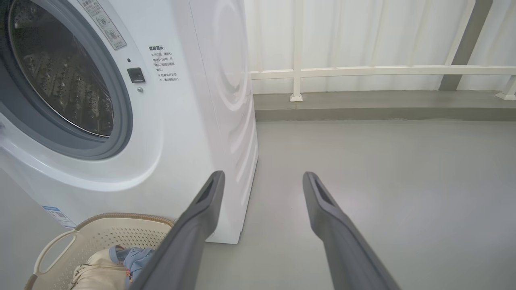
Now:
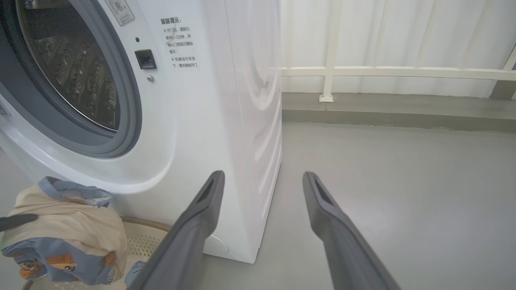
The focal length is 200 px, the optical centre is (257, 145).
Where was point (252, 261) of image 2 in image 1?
[235, 242]
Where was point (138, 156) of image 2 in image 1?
[129, 156]
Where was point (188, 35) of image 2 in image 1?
[171, 58]
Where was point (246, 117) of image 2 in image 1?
[220, 118]
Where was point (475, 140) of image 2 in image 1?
[423, 128]
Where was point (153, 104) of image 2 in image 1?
[142, 110]
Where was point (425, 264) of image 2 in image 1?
[379, 231]
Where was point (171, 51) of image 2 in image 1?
[157, 69]
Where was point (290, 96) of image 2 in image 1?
[263, 97]
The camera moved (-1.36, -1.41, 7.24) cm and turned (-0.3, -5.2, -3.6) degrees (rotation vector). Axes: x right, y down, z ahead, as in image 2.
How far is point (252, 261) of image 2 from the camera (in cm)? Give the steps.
Match in image 1: (235, 242)
Lens distortion: small
With the camera's turn undone = (235, 242) rotated by (0.3, 5.2, 3.6) degrees = (247, 239)
Disparity in y = 239 − 261 = -22 px
Pixels from centre = 239 − 145 = 94 px
Depth = (focal length × move down − pixels from centre × move ahead) / disparity = (200 × (-1.41) − 94 × 7.24) / (-22) = (-282 − 680.56) / (-22) = -962.56 / (-22) = 43.8 cm
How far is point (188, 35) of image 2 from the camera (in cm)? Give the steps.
Match in image 1: (171, 58)
Lens distortion: small
With the camera's turn undone = (171, 58) rotated by (0.3, 5.2, 3.6) degrees = (197, 55)
Disparity in y = 55 − 35 = 20 px
Pixels from centre = 55 − 145 = -90 px
Depth = (focal length × move down − pixels from centre × move ahead) / disparity = (200 × (-1.41) − (-90) × 7.24) / 20 = (-282 − (-651.6)) / 20 = 369.6 / 20 = 18.5 cm
